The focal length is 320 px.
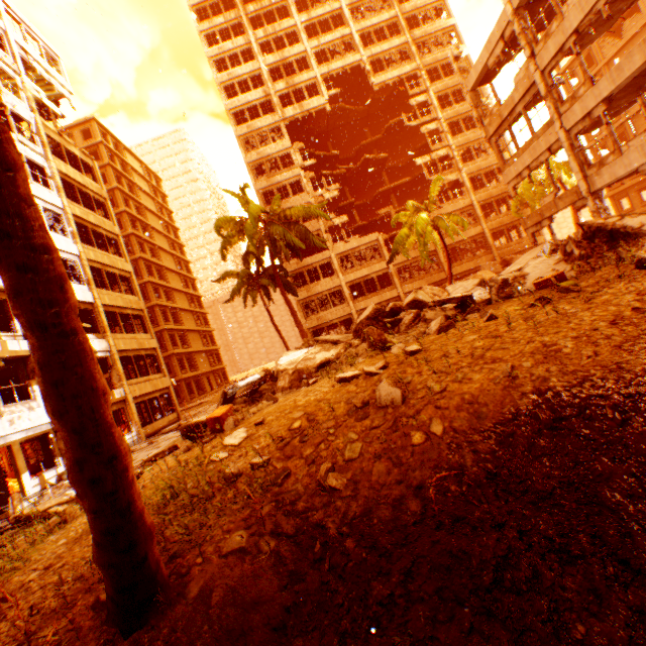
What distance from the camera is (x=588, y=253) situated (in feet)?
22.5

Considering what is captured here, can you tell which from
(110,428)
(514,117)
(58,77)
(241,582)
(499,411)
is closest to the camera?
(110,428)

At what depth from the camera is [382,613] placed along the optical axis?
2736 millimetres

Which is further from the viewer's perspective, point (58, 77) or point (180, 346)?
point (180, 346)

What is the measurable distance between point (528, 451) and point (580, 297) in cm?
337

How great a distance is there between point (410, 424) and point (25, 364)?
56.2ft

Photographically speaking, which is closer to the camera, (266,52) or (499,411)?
(499,411)

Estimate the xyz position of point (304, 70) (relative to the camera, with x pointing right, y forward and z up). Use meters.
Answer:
(-1.93, 33.47, 26.20)

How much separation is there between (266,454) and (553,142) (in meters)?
19.1

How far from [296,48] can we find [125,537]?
4298 centimetres

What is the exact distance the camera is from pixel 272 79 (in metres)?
35.6

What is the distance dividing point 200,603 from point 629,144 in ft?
60.7

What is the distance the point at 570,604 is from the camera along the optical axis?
7.93 feet

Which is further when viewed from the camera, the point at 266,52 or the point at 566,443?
the point at 266,52

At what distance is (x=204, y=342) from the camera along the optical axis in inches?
1877

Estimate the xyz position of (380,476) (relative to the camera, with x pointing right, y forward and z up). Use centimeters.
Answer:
(68, 387, -184)

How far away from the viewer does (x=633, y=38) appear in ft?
99.6

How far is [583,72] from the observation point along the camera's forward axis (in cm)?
1306

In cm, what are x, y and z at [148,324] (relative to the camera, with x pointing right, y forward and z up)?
(-1300, 2411, -11)

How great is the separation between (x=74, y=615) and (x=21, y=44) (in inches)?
1282

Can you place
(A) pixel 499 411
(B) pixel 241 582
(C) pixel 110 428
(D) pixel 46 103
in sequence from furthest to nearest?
(D) pixel 46 103
(A) pixel 499 411
(B) pixel 241 582
(C) pixel 110 428

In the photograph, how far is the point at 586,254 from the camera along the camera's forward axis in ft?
22.6

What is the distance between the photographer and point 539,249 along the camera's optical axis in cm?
1705
